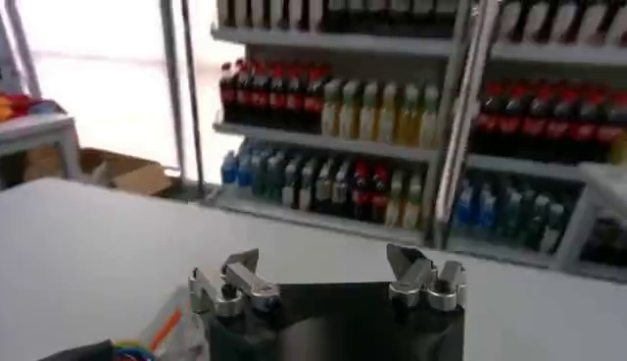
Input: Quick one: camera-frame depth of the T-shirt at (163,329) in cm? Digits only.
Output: 27.5
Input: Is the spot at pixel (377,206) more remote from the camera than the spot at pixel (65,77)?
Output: No
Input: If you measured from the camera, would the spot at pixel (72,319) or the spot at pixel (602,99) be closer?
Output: spot at pixel (72,319)
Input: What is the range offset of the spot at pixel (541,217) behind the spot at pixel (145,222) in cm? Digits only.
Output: 49.0
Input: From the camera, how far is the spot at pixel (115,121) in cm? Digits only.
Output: 162.0
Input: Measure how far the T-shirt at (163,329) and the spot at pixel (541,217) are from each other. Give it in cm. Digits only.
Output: 98.5
